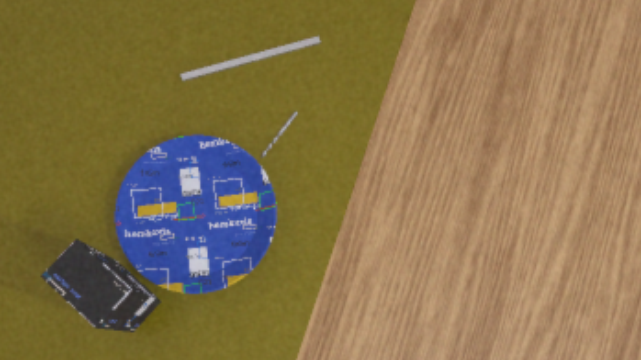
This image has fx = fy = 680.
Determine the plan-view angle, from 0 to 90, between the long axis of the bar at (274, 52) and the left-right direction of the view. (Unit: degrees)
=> approximately 17 deg
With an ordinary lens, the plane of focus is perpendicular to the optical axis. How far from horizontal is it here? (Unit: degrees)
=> approximately 14 deg
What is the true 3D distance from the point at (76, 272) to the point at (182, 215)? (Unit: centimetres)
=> approximately 19.9cm
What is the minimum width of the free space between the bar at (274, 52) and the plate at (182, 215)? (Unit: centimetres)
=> approximately 7.5cm
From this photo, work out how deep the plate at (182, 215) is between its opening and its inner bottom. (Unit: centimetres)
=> approximately 1.4cm
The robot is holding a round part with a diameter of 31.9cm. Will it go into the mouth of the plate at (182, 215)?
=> no
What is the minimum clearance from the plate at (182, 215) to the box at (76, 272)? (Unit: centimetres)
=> approximately 0.8cm
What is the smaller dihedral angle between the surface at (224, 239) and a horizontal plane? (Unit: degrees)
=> approximately 0 deg
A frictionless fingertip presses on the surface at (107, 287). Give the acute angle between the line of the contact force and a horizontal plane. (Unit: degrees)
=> approximately 89 deg
